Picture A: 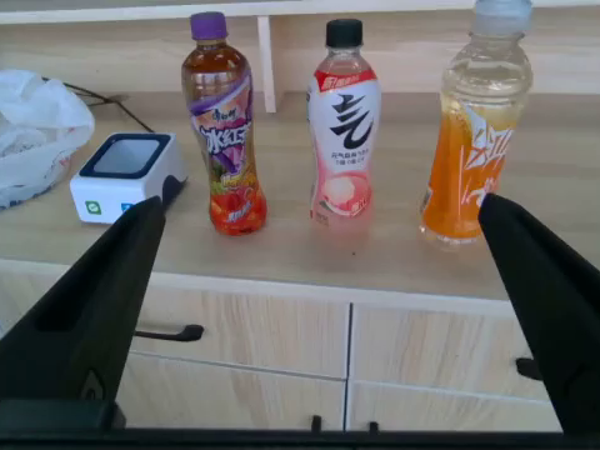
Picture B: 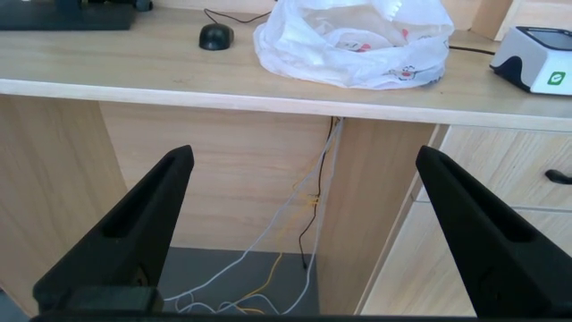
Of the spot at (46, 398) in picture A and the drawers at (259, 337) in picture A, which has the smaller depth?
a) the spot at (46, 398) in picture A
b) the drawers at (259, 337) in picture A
a
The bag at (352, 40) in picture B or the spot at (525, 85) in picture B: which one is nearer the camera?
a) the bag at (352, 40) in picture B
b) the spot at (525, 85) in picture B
b
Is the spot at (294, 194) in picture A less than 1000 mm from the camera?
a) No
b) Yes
b
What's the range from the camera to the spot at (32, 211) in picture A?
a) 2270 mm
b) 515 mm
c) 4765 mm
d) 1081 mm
b
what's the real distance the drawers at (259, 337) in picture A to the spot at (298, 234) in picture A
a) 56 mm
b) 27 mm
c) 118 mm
c
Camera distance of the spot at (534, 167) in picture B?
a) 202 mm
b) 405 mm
b
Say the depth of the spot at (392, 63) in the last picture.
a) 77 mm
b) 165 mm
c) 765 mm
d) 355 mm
d
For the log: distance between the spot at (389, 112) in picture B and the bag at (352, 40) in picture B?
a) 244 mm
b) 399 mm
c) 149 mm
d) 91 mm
a
